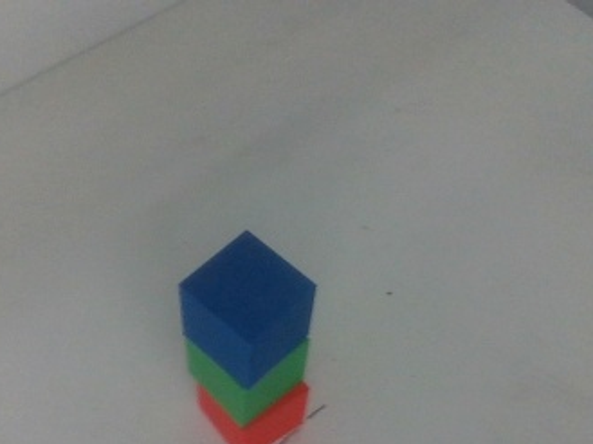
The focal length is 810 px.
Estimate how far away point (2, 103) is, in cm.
68.0
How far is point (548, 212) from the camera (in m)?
0.636
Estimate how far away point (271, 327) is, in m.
0.391
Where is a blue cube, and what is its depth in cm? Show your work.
Location: (246, 295)
Edges: (204, 265), (290, 351)
Apparent span = √((290 − 204)² + (351 − 265)²) = 122 px
Real span ≈ 6.2 cm
Distance from the camera = focal length × real span / apparent span = 810 × 6.2 / 122 = 41.2 cm
